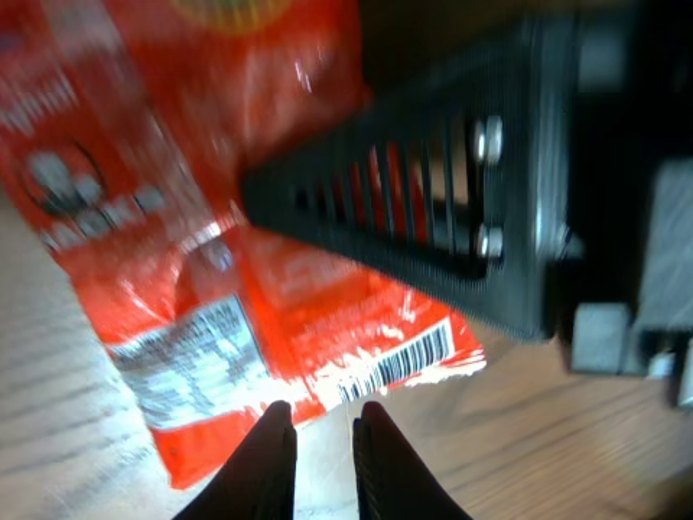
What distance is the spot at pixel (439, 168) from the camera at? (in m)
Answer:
Somewhere near 0.095 m.
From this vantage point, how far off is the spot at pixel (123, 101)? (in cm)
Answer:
Looks like 10.4 cm.
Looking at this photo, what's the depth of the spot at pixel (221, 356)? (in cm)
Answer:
It's 13.2 cm away.
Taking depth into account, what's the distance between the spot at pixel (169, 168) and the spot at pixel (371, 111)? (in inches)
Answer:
Straight line: 2.0 in.
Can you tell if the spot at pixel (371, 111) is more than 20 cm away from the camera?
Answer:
No
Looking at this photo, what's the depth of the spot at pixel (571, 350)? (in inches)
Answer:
It's about 3.7 in away.
